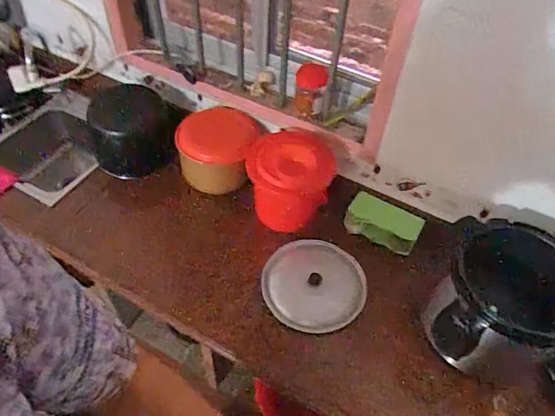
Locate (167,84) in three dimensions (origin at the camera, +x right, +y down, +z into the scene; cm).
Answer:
(-32.1, -36.0, 131.9)

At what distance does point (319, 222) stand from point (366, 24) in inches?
31.96

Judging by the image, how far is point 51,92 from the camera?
1404 mm

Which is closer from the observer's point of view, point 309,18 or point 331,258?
point 331,258

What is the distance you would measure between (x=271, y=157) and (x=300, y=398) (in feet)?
1.986

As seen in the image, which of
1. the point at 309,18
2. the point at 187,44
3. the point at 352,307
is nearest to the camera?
the point at 352,307

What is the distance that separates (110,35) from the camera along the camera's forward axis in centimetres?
127.8

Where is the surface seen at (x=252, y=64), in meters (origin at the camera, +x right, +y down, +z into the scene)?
(-0.069, -0.396, 1.248)

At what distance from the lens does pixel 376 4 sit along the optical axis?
1557 mm

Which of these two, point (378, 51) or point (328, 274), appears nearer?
point (328, 274)

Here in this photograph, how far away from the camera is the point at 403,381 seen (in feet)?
3.497

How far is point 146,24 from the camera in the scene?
48.58 inches

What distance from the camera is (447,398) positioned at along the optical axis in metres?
1.026

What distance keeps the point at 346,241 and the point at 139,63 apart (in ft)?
2.567

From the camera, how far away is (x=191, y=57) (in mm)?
1293

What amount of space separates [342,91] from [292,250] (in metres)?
0.461

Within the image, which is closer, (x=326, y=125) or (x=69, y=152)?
(x=326, y=125)

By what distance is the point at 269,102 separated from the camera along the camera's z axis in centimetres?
126.2

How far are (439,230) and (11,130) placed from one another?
1.324 m

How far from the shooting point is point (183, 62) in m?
1.305

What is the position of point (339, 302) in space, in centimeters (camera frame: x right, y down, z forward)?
(15.8, 24.0, 115.0)

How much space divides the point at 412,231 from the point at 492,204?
0.693ft

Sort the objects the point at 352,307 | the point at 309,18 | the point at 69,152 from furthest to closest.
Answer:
the point at 309,18, the point at 69,152, the point at 352,307
